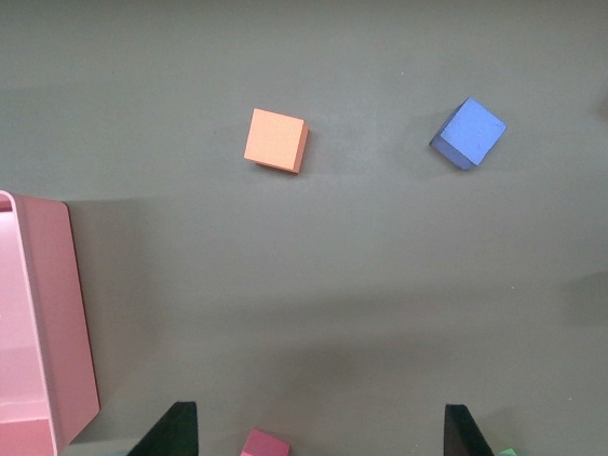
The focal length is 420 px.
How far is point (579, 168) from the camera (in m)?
0.562
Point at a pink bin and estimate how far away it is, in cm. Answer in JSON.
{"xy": [49, 397], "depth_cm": 47.8}
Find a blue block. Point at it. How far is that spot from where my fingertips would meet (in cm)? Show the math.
Where the fingertips would meet: at (322, 413), depth ≈ 16.4 cm
Blue block: at (471, 131), depth ≈ 49.7 cm
Ahead = object depth - fingertip depth = 49.7 - 16.4 = 33.3 cm
Right of the fingertips ≈ 15.6 cm
Down from the fingertips ≈ -21.0 cm
Straight-line distance = sqrt(ahead^2 + right^2 + down^2) = sqrt(33.3^2 + 15.6^2 + (-21.0)^2) = 42.3 cm
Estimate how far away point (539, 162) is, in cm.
56.0
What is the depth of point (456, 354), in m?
0.586
